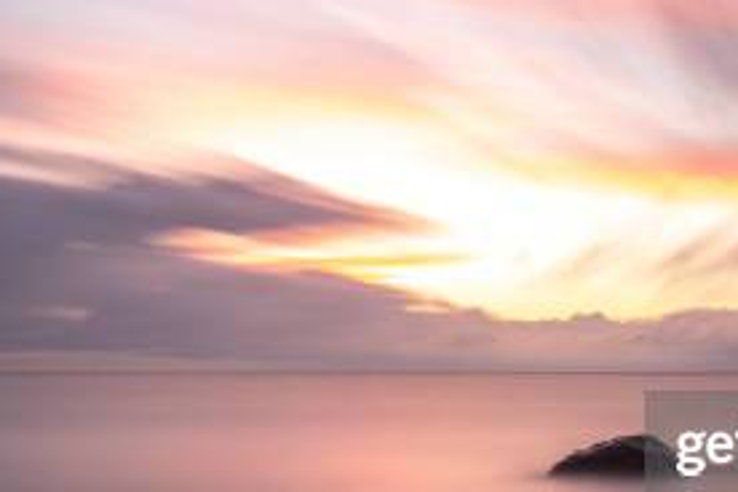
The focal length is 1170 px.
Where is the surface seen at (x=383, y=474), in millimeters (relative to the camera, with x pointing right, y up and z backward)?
(688, -10148, -51772)

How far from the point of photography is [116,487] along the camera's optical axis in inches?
1922

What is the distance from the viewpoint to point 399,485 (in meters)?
47.0

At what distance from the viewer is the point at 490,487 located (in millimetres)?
45768

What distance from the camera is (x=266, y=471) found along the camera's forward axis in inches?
2103

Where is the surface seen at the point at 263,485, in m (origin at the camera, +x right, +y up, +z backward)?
(-4.18, -9.65, -47.52)

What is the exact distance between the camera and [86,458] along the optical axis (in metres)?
63.3

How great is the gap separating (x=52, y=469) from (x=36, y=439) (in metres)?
23.5

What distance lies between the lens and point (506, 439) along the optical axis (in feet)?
245

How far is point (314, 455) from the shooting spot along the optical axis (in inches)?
2471

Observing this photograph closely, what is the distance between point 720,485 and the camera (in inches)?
1747

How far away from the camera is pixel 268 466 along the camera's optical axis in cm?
5632

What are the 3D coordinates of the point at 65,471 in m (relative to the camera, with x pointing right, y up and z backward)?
(-13.95, -10.55, -55.92)
